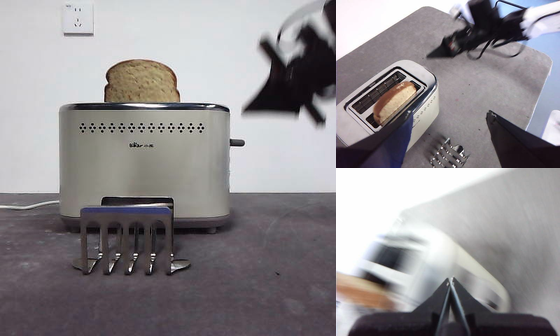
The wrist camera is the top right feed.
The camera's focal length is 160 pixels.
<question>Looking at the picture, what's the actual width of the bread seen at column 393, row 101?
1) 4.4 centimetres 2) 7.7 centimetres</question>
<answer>1</answer>
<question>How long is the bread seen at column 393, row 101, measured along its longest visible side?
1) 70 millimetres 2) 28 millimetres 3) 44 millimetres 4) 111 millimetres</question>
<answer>4</answer>
